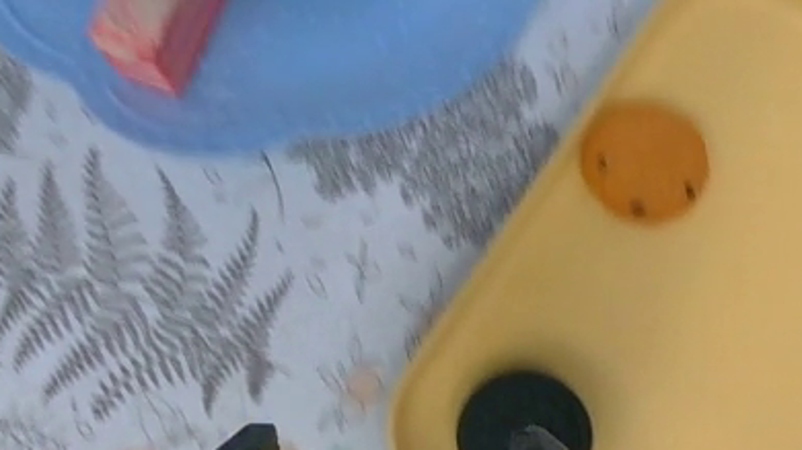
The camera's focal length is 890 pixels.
Query: Were the orange cookie at (646,159) exchanged with an item placed at the very middle of the picture, in which direction, left or right, would the item be carried?
Result: right
Query: Were the orange cookie at (646,159) exchanged with an item placed at the very middle of the picture, in which direction, left or right, would the item be carried?
Result: right
